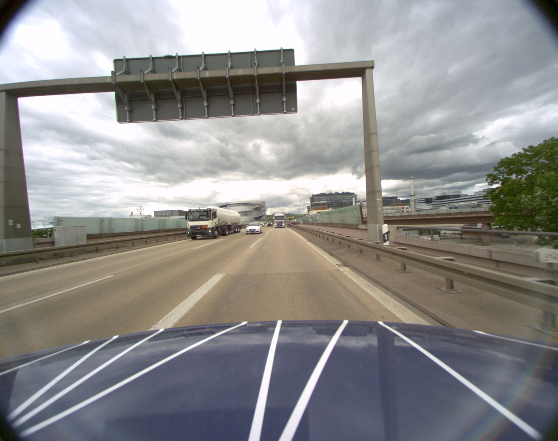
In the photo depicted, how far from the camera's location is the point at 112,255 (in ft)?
35.4

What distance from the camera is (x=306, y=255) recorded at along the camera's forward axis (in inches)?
351

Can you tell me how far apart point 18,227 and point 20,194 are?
4.62ft

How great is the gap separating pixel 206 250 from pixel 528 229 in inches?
1473

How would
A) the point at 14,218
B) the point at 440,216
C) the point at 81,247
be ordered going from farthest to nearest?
1. the point at 440,216
2. the point at 81,247
3. the point at 14,218

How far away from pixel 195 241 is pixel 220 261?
10.4 metres

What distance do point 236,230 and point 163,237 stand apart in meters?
11.4

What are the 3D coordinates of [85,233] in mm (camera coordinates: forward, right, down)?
(10674, -10613, 607)

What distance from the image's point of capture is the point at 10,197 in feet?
26.4

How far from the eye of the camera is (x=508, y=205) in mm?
22519

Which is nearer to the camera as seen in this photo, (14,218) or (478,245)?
(14,218)

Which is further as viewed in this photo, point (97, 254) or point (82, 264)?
point (97, 254)

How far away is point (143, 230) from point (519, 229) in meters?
39.2

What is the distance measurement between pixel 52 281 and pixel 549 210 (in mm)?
18644

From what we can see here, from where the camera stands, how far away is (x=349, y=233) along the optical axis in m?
11.4

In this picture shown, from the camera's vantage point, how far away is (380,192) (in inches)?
302

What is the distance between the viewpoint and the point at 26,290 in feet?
17.6

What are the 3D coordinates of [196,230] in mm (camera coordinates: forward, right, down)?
(17983, -7660, 675)

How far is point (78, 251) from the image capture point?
955cm

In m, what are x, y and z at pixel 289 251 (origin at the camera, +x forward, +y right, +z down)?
(10.04, 0.46, 1.48)

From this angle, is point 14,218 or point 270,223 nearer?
point 14,218

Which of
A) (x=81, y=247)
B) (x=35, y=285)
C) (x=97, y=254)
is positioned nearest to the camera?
(x=35, y=285)

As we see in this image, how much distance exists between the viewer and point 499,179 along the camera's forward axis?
25.1m
